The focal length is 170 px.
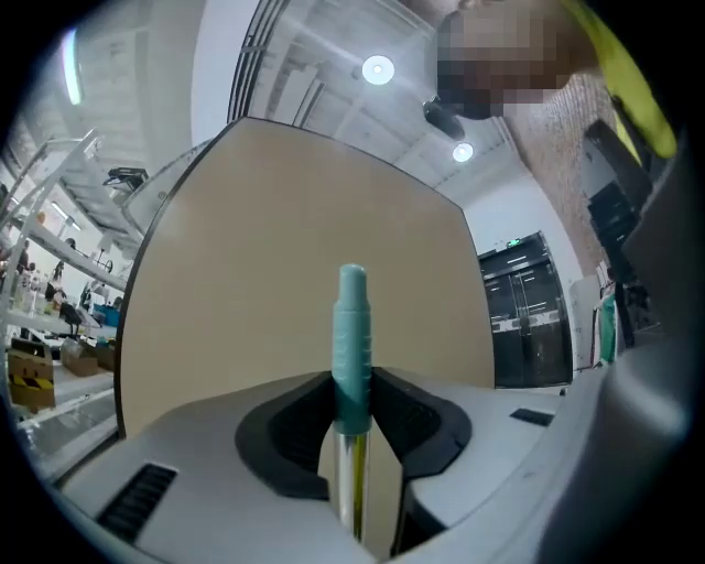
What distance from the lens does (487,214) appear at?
3789 millimetres

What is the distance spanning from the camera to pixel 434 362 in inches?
11.56

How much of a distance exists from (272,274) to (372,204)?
0.886 ft

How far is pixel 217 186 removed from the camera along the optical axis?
23.0 cm

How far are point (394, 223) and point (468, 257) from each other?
32.0 cm

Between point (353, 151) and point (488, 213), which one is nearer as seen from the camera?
point (353, 151)

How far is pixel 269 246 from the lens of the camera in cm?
24.0

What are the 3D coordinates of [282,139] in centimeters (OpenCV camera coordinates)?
(-17.9, -36.1, 32.5)

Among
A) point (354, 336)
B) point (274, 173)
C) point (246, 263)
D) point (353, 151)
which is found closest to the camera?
point (354, 336)

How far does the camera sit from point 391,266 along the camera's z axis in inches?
12.75

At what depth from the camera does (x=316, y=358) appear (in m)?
0.218

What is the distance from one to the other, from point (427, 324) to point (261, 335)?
29.8 cm

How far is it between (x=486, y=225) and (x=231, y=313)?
558.5 cm

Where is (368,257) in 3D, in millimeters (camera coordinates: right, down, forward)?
(28, -46, 306)

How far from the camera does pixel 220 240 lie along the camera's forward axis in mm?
212

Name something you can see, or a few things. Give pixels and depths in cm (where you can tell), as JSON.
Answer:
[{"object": "mop", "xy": [350, 329], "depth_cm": 9.6}, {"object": "beige panel", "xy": [275, 255], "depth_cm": 24.0}, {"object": "shiny metal shaft", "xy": [350, 485]}]

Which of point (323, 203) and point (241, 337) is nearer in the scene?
point (241, 337)

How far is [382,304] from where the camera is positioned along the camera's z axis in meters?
0.287
